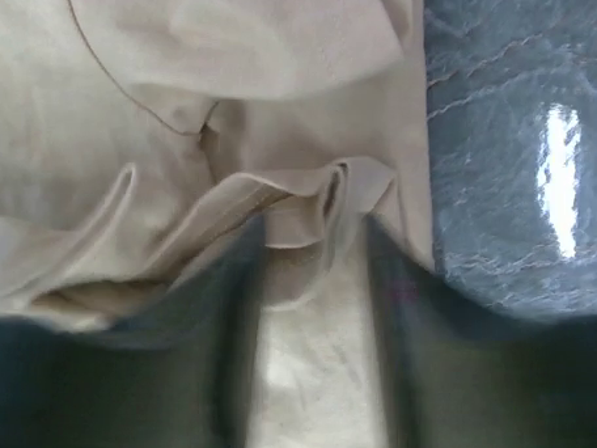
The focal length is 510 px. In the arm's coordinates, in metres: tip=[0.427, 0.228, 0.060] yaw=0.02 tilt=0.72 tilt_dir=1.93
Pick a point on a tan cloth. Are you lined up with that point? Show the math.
Tan cloth: at (165, 30)
Going straight down, the gripper lands at: (323, 216)
Error right in the image ~ -0.059 m
Error up in the image ~ 0.057 m
Image right, in the arm's axes = (cos(yaw), sin(yaw)) = (cos(0.02), sin(0.02)) = (1.000, 0.020)
Image up, in the arm's axes = (-sin(yaw), cos(yaw)) = (-0.020, 1.000)
Move = error right * image right + error up * image up = -0.059 * (1.000, 0.020) + 0.057 * (-0.020, 1.000) = (-0.060, 0.056) m
Target = tip + move = (0.427, 0.228) + (-0.060, 0.056) = (0.367, 0.284) m
Distance to move = sqrt((-0.060)**2 + 0.056**2) = 0.082 m
Lined up (within 0.02 m)? 0.082 >= 0.02, so no
